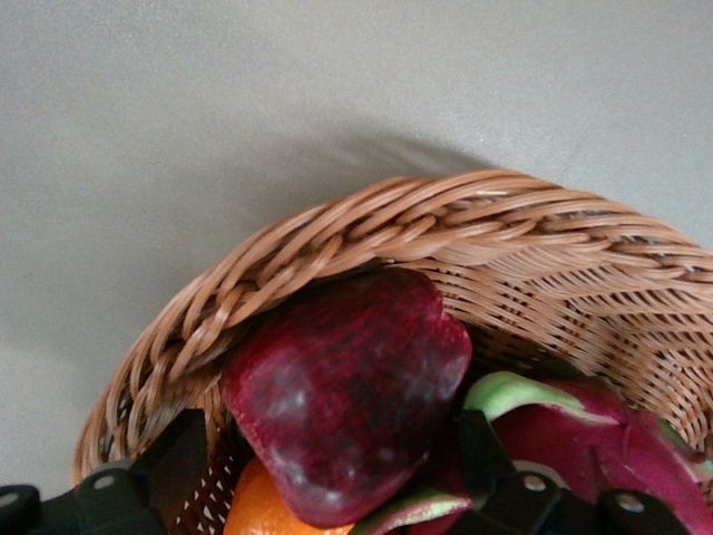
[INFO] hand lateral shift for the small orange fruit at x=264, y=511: left 23 millimeters
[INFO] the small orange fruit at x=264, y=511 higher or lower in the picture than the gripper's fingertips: lower
